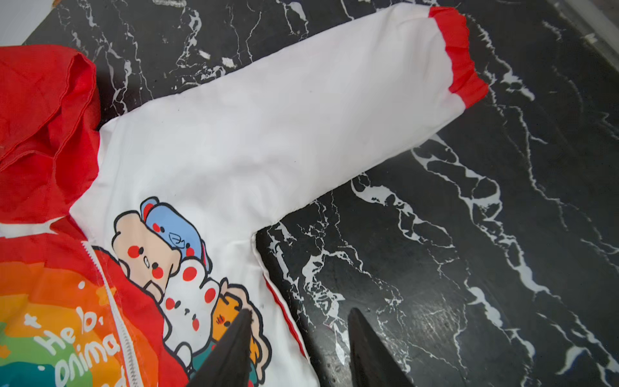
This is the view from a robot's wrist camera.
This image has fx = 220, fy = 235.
sideways and up-down fingertip shift to the white sleeve near (318,101) (centimetres):
1 right / 7 up
fingertips to the white sleeve near (318,101) along approach axis (centimetres):
15
fingertips → the animals near (160,255) (centimetres):
19
